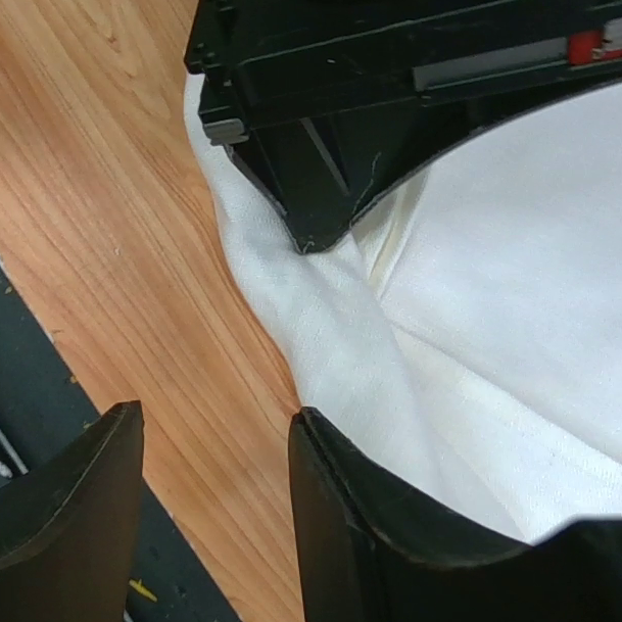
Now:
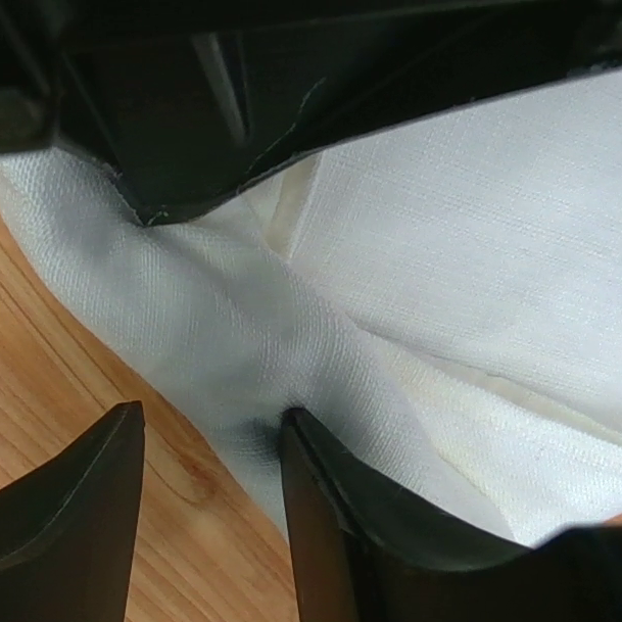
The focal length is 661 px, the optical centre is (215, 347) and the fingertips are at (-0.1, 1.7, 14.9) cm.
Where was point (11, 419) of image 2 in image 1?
[177, 365]
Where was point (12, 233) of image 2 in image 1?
[221, 242]
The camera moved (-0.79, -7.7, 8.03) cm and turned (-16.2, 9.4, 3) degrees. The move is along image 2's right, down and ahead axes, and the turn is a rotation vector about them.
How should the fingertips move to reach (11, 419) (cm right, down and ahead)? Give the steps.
In image 1: (177, 365)
Lens distortion: small
With the camera's turn undone = (177, 365) rotated by (16.2, -9.4, -3) degrees = (58, 177)
Disparity in y = 177 - 419 = -242 px
Pixels from centre = 177 - 347 = -170 px
Depth = (focal length * move down - pixels from centre * move ahead) / disparity = (661 * (-7.7) - (-170) * 8.03) / (-242) = (-5089.7 - (-1365.1)) / (-242) = -3724.6 / (-242) = 15.4 cm
Right of the camera = (x - centre x) * depth / focal length = (11 - 215) * 15.4 / 661 = -4.8 cm
Down from the camera = (y - centre y) * depth / focal length = (419 - 347) * 15.4 / 661 = 1.7 cm
Offset = (right, down, depth) - fingertips = (-4.8, 1.7, 15.4) - (-0.1, 1.7, 14.9) = (-4.7, 0.0, 0.5) cm
Between the fingers? maybe
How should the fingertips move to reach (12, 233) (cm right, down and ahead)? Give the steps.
In image 1: (221, 242)
Lens distortion: small
With the camera's turn undone = (221, 242) rotated by (16.2, -9.4, -3) degrees = (95, 35)
Disparity in y = 35 - 233 = -198 px
Pixels from centre = 35 - 347 = -312 px
Depth = (focal length * move down - pixels from centre * move ahead) / disparity = (661 * (-7.7) - (-312) * 8.03) / (-198) = (-5089.7 - (-2505.36)) / (-198) = -2584.34 / (-198) = 13.1 cm
Right of the camera = (x - centre x) * depth / focal length = (12 - 215) * 13.1 / 661 = -4.0 cm
Down from the camera = (y - centre y) * depth / focal length = (233 - 347) * 13.1 / 661 = -2.3 cm
Offset = (right, down, depth) - fingertips = (-4.0, -2.3, 13.1) - (-0.1, 1.7, 14.9) = (-3.9, -4.0, -1.8) cm
Between the fingers? no
